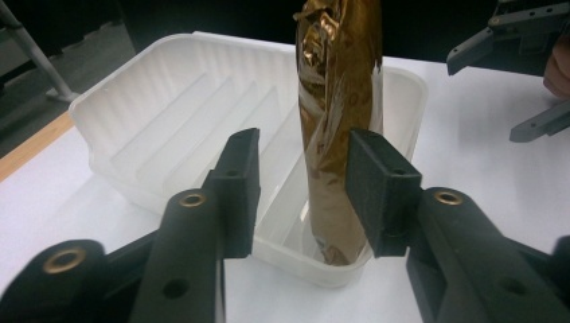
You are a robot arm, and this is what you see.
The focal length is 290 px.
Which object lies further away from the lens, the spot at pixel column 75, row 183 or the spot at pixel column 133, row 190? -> I'd go with the spot at pixel column 75, row 183.
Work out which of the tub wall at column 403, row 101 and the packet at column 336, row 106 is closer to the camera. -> The packet is closer to the camera.
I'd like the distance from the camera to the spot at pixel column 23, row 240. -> That's 24.4 cm.
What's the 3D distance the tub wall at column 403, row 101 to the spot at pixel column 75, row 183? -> About 30.6 cm.
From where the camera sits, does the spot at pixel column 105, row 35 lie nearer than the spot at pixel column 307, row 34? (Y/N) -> N.
